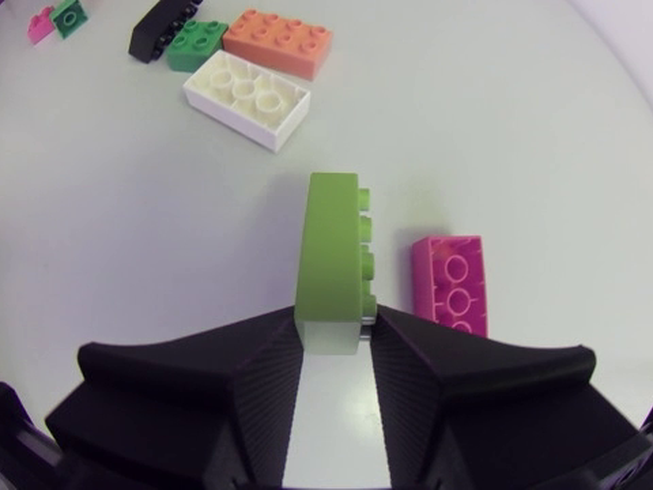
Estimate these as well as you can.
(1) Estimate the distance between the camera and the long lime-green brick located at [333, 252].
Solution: 11.4 centimetres
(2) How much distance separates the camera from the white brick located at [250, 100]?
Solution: 14.3 centimetres
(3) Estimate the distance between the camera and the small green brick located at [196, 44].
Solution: 14.2 centimetres
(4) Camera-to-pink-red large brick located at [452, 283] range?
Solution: 13.9 centimetres
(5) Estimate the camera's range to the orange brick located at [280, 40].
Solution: 14.8 centimetres
